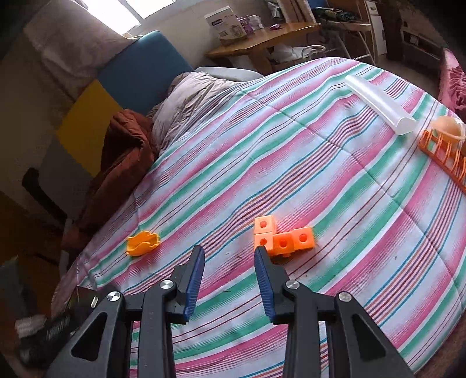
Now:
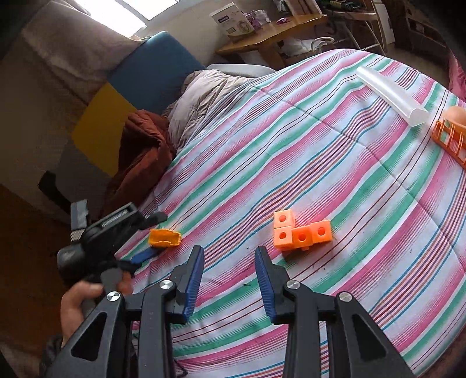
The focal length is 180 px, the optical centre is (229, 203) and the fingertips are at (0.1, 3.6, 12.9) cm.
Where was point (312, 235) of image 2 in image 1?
[294, 242]
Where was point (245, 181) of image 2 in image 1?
[226, 185]
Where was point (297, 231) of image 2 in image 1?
[278, 238]
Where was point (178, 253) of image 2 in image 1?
[156, 257]
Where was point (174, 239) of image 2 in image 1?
[153, 242]
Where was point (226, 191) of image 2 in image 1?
[206, 195]
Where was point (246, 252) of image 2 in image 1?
[226, 258]
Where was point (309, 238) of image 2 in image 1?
[290, 245]
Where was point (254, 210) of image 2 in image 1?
[234, 215]
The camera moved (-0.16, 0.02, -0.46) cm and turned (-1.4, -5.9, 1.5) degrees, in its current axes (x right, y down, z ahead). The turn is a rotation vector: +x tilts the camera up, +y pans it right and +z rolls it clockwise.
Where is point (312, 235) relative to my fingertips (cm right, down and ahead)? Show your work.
In image 1: (294, 242)
Lens distortion: small
With the camera's turn undone = (294, 242) rotated by (1.4, 5.9, -1.5) degrees = (316, 237)
Shift in x = 316 - 312 = 4 px, too small to triangulate
Depth by eye ~ 15.5 cm
Right of the camera ~ 7.9 cm
Down from the camera ~ 3.1 cm
From the fingertips = (right, down, depth) - fingertips = (7.9, 3.1, 15.5) - (0.1, 3.6, 12.9) = (7.8, -0.5, 2.6) cm
If I closed now, would that point be between the fingertips? no
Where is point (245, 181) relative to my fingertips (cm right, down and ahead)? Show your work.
In image 1: (226, 185)
Lens distortion: small
With the camera's turn undone = (226, 185) rotated by (1.4, 5.9, -1.5) degrees = (244, 180)
Shift in x = 244 - 245 = -1 px, too small to triangulate
Depth by eye ~ 25.8 cm
Right of the camera = (x - centre x) * depth / focal length = (245 - 229) * 25.8 / 180 = 2.3 cm
Down from the camera = (y - centre y) * depth / focal length = (181 - 203) * 25.8 / 180 = -3.2 cm
From the fingertips = (right, down, depth) - fingertips = (2.3, -3.2, 25.8) - (0.1, 3.6, 12.9) = (2.2, -6.8, 12.9) cm
If I closed now, would that point be between the fingertips? no
